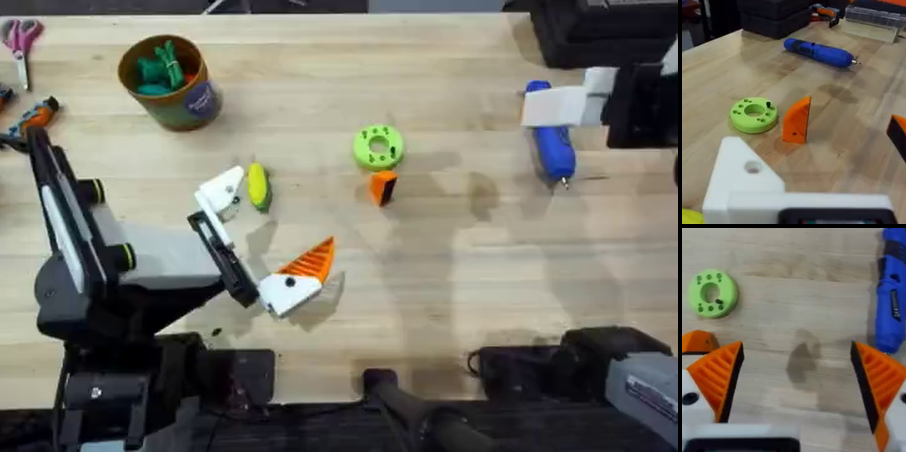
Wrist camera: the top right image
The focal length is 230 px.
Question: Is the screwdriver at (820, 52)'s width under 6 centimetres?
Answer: Yes.

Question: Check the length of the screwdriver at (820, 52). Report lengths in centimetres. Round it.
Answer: Approximately 22 centimetres.

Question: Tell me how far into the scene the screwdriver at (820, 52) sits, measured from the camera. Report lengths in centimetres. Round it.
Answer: Approximately 63 centimetres.

